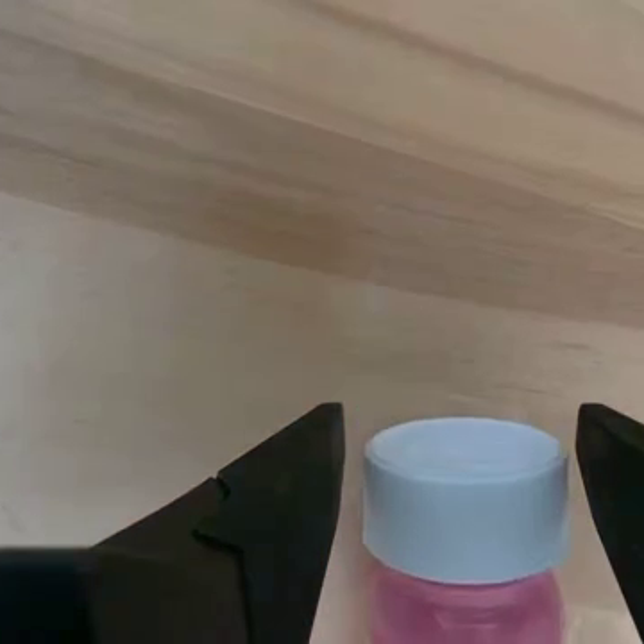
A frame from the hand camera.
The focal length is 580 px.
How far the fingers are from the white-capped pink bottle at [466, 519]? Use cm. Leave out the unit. 2.0
